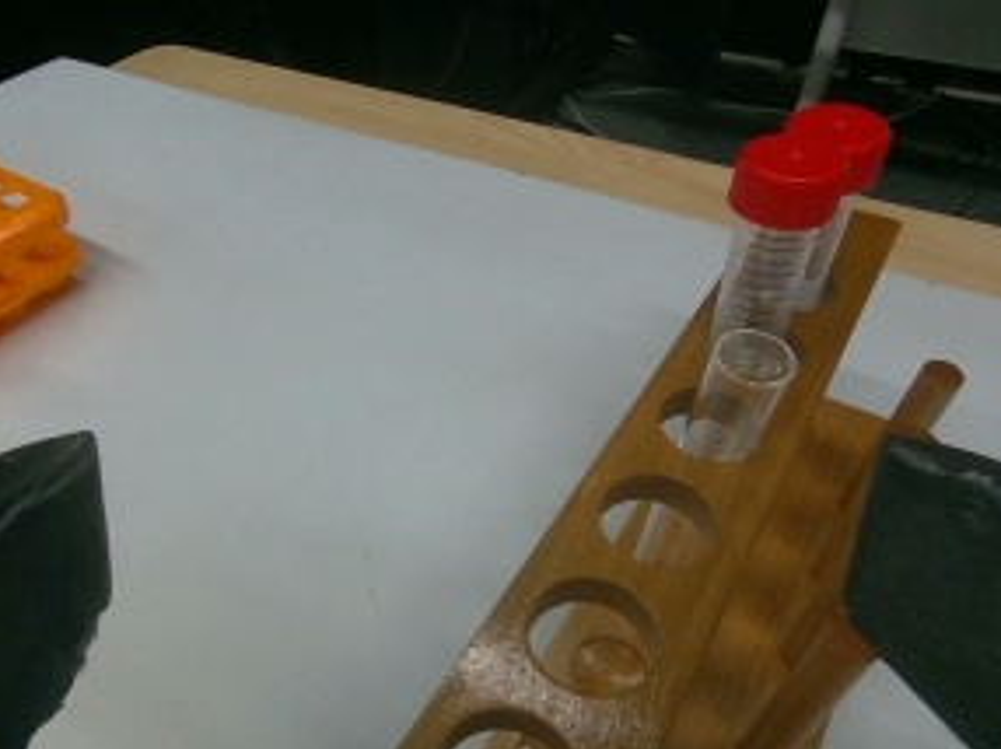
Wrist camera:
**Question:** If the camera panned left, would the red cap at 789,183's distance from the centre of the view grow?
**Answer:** yes

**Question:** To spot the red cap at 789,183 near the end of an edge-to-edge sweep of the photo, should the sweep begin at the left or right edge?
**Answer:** left

